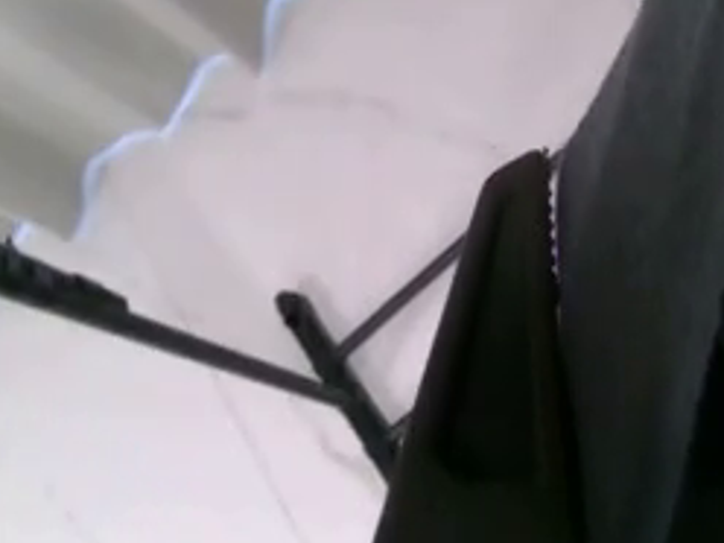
deeper object, the surface at (x=80, y=176) vs the surface at (x=340, y=401): The surface at (x=80, y=176).
the surface at (x=410, y=223) distance from the surface at (x=340, y=401): 0.27 m.
the surface at (x=351, y=509) depth value: 1.22 m.
